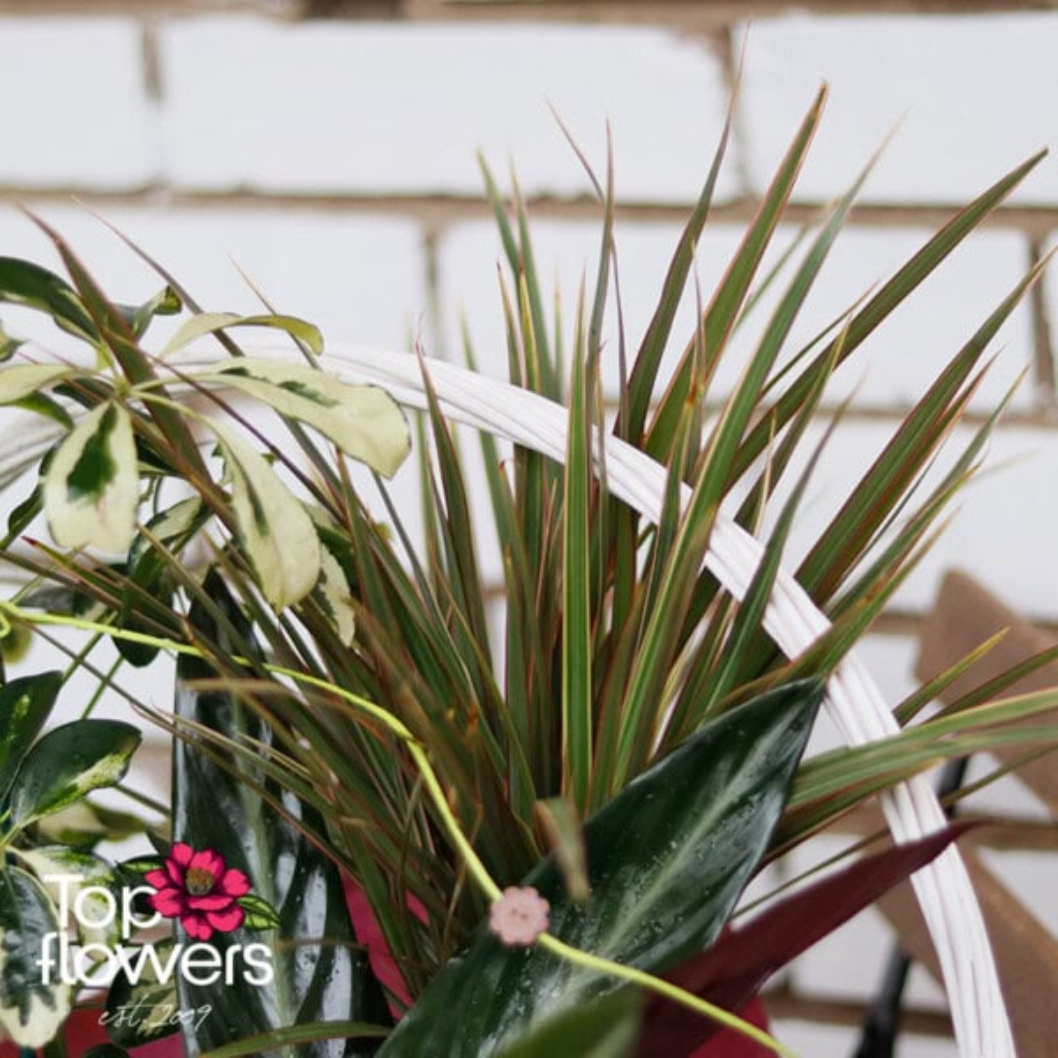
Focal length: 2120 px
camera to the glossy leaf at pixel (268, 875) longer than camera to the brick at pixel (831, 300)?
Nope
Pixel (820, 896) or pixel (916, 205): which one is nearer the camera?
Pixel (820, 896)
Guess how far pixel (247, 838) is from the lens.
About 624 mm
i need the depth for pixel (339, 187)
About 1035 mm
